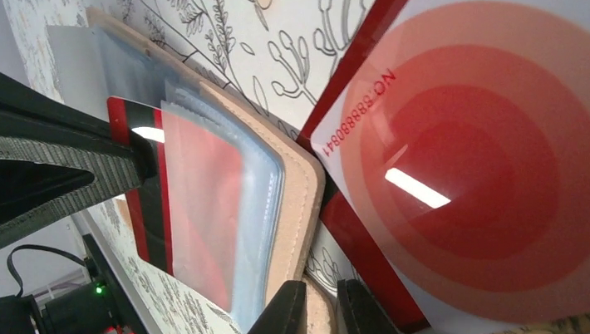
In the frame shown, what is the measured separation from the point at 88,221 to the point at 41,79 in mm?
176

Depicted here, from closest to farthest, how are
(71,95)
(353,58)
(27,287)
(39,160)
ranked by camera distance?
1. (353,58)
2. (39,160)
3. (71,95)
4. (27,287)

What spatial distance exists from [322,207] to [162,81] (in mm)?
80

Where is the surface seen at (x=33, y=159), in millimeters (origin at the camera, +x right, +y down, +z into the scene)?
(-85, -2, 121)

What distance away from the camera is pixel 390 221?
74mm

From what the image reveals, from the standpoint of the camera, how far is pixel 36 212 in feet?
0.439

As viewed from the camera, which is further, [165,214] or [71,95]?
[71,95]

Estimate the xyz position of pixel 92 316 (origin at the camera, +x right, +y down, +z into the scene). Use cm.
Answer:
(-22.3, 16.6, 40.6)

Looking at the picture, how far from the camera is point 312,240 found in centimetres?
9.8

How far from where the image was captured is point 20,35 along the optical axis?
0.433 m

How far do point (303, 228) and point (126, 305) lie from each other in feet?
1.253

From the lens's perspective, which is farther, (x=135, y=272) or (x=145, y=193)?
(x=135, y=272)

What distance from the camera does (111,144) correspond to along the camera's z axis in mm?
130

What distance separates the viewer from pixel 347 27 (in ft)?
0.230

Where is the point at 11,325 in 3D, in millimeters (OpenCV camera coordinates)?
(-278, 156, 366)

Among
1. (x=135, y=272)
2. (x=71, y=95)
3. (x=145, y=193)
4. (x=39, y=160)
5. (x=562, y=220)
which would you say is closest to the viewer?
(x=562, y=220)

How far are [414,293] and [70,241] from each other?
31.12 inches

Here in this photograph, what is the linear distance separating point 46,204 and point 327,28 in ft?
0.395

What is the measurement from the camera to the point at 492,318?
6.2 centimetres

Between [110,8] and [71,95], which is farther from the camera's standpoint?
[71,95]

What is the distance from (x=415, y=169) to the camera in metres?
0.066

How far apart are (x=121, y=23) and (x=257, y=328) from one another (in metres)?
0.150

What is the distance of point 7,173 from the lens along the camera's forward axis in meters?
0.143
